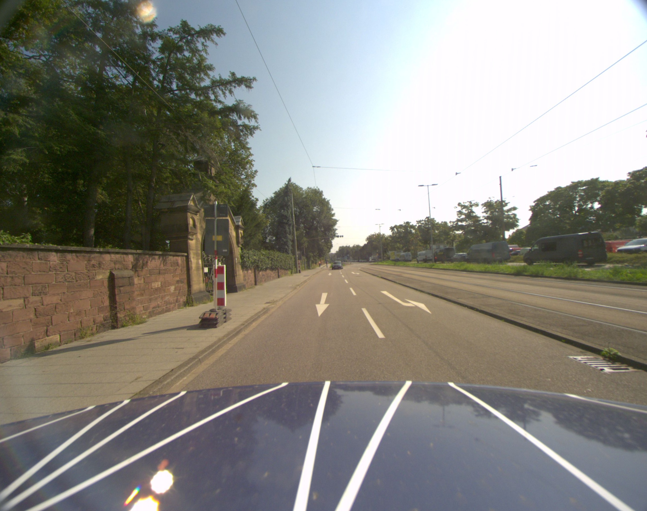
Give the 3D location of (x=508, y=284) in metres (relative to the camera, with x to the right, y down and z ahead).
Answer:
(9.60, 1.48, 12.19)

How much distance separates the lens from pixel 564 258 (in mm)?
19067

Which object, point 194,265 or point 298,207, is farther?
point 298,207

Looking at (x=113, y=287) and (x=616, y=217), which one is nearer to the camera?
(x=113, y=287)

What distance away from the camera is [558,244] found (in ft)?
64.0

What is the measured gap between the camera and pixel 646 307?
632cm

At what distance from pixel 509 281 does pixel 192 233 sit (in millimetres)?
16166

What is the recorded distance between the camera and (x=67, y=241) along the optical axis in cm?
3092

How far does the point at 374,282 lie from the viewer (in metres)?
18.0

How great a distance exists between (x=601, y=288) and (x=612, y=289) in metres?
0.30

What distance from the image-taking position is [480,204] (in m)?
35.0

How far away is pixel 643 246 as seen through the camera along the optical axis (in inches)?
855

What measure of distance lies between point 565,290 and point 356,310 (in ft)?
28.3

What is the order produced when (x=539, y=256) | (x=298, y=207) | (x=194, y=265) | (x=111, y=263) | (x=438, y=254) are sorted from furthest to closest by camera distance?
(x=298, y=207), (x=438, y=254), (x=539, y=256), (x=194, y=265), (x=111, y=263)

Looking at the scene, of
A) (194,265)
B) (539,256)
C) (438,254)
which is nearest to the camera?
(194,265)

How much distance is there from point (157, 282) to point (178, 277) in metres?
0.97

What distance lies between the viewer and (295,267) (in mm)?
32222

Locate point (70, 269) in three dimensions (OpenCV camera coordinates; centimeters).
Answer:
(-520, 28, 504)

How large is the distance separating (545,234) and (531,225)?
710cm

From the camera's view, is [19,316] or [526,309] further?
[526,309]

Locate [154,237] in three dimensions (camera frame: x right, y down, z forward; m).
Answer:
(-13.87, -1.46, 20.08)

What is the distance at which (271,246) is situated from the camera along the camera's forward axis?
4192 centimetres

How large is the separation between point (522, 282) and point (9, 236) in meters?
32.4
